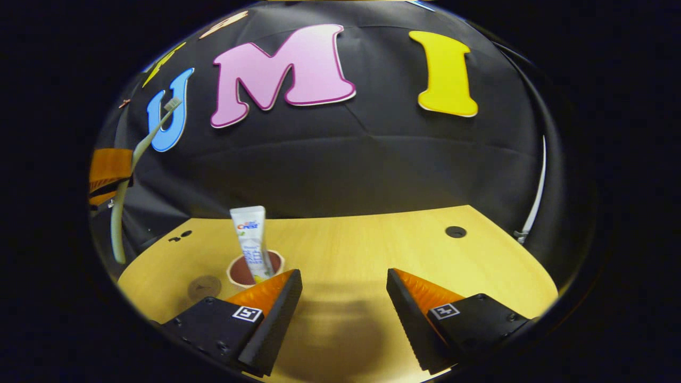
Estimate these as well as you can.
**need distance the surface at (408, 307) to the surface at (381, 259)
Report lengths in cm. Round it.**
22 centimetres

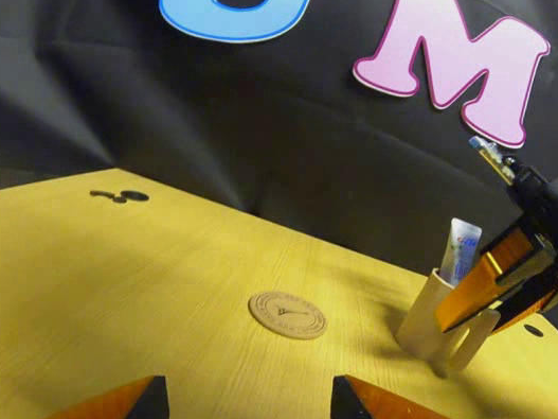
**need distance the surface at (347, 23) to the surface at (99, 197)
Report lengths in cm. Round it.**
54 centimetres

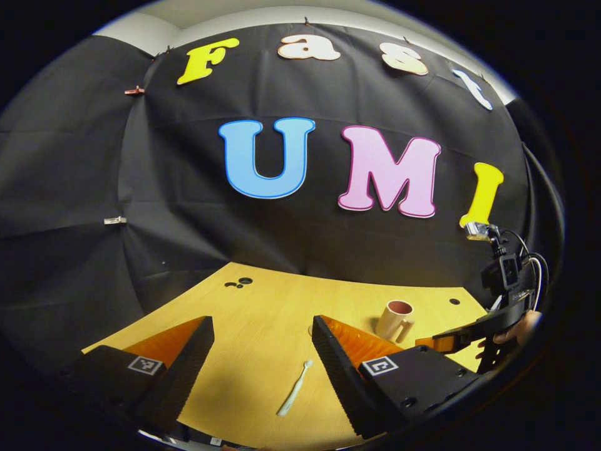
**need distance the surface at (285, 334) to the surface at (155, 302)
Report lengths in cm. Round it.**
59 centimetres

